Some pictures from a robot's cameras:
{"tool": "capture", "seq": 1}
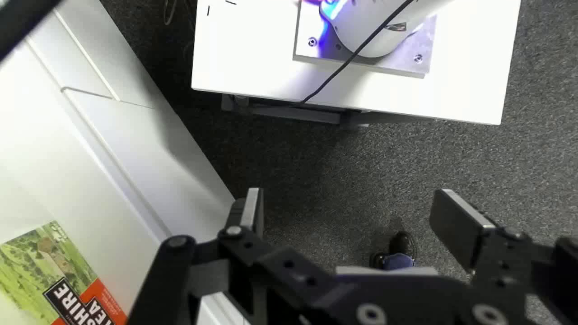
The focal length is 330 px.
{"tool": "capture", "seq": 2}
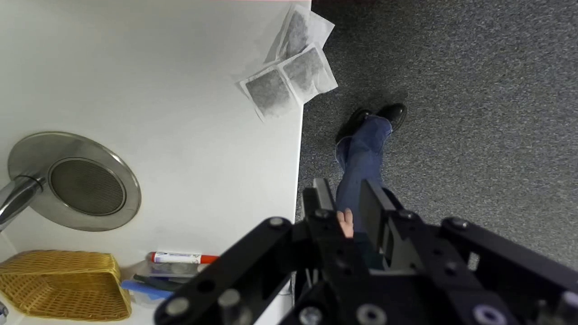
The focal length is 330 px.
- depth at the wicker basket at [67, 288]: 0.753 m
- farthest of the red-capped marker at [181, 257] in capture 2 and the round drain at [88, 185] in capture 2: the red-capped marker
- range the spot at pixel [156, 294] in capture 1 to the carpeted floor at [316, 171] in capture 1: 1.518 m
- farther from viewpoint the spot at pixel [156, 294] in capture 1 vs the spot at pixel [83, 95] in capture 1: the spot at pixel [83, 95] in capture 1
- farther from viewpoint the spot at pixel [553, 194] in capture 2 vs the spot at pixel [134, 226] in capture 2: the spot at pixel [553, 194] in capture 2
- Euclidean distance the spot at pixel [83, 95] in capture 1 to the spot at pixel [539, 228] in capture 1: 2.236 m
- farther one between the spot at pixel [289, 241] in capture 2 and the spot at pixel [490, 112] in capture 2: the spot at pixel [490, 112] in capture 2
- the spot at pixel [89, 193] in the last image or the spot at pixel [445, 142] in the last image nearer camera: the spot at pixel [89, 193] in the last image
